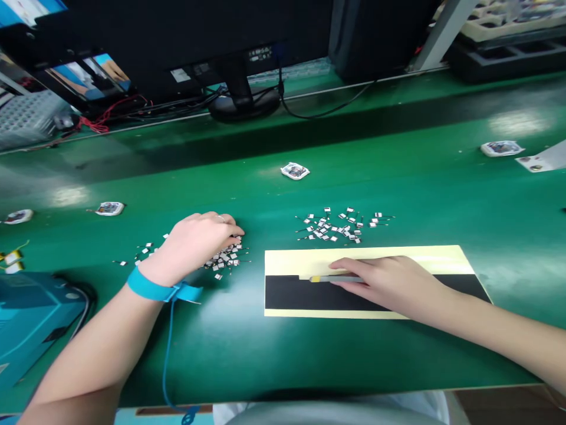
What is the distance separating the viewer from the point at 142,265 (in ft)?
0.577

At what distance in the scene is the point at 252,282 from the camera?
25.4cm

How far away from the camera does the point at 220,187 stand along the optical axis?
1.194 ft

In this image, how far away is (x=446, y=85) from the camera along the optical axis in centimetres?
44.5

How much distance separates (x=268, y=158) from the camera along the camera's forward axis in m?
0.399

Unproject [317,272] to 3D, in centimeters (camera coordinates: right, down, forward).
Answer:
(4.7, 10.8, 25.0)

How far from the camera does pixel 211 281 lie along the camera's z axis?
25.8cm

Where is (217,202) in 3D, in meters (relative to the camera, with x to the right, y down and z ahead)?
(-0.127, -0.026, 0.345)

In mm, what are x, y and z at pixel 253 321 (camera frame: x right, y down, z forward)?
(-38, 184, 227)

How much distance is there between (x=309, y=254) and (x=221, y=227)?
0.137 m

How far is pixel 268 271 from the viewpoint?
26.0 cm

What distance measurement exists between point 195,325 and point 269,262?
146mm

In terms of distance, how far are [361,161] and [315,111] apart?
225 millimetres

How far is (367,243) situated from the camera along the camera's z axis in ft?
0.883

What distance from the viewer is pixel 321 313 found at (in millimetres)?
226
